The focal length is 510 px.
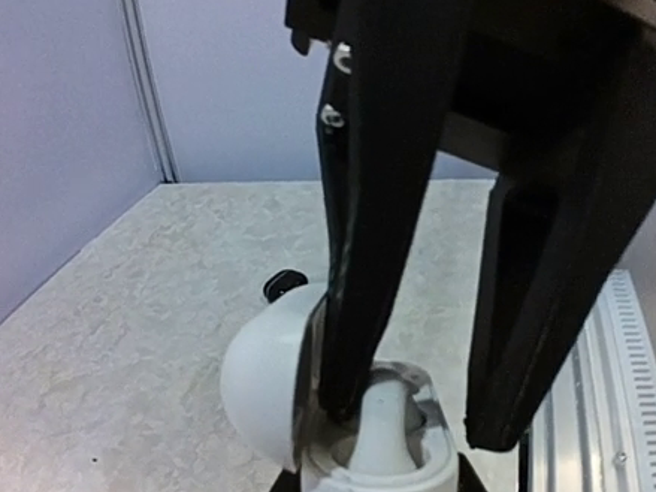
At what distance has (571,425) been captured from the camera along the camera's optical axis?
0.387 metres

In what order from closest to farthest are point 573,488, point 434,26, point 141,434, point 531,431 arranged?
point 434,26 < point 573,488 < point 531,431 < point 141,434

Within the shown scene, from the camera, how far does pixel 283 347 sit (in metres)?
0.073

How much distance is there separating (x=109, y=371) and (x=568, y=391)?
0.489 meters

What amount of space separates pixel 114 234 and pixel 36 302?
0.670 feet

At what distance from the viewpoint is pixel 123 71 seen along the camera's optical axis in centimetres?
92.9

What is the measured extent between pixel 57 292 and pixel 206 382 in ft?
1.177

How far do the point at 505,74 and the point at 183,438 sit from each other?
44.9cm

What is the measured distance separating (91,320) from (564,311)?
2.205 feet

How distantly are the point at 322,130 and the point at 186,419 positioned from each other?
0.426 m

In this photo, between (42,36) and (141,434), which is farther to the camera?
(42,36)

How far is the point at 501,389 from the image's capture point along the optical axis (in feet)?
0.276

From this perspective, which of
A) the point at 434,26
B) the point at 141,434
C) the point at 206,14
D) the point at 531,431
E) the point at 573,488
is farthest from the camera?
the point at 206,14

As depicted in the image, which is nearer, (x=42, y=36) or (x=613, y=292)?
(x=613, y=292)

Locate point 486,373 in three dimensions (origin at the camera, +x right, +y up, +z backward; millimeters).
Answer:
(29, -24, -91)

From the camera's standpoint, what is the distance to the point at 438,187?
822mm

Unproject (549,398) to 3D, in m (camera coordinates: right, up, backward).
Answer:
(0.200, -0.143, -0.423)

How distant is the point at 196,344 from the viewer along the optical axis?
569 mm

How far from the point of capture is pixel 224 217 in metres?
0.844

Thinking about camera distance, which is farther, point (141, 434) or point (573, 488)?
point (141, 434)

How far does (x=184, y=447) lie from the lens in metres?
0.440

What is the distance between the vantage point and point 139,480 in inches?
16.15

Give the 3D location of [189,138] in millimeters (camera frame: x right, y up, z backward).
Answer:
(-297, 224, -1037)
